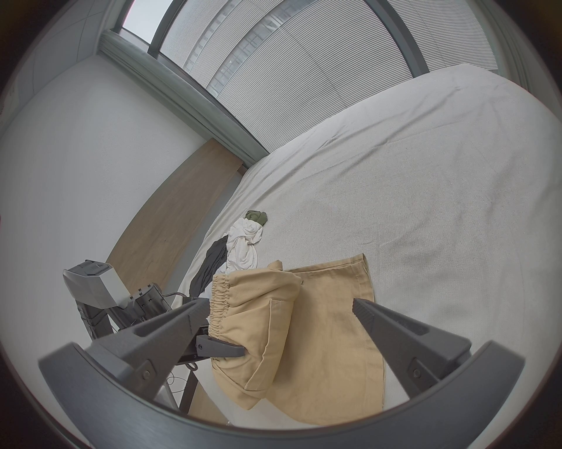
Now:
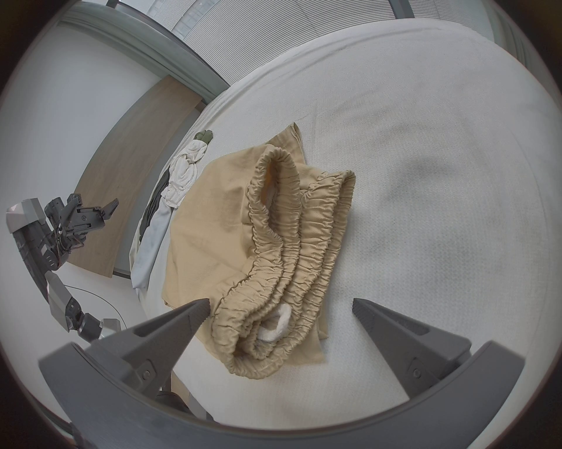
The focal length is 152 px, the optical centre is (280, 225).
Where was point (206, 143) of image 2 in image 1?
[262, 225]
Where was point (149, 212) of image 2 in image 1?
[204, 280]
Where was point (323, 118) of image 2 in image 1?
[385, 250]
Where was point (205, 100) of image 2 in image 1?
[246, 165]
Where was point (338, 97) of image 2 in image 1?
[395, 226]
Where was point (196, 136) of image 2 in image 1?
[250, 214]
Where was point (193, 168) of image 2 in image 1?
[253, 251]
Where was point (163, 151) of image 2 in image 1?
[209, 212]
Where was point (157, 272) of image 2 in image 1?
hidden
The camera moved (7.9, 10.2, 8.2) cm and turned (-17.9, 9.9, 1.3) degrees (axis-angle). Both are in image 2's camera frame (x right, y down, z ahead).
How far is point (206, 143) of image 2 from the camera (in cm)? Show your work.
Match in image 1: (262, 225)
Lens distortion: too large to triangulate
Estimated depth ≈ 43.3 cm
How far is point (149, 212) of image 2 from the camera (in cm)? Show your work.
Match in image 1: (204, 280)
Lens distortion: too large to triangulate
Estimated depth ≈ 44.2 cm
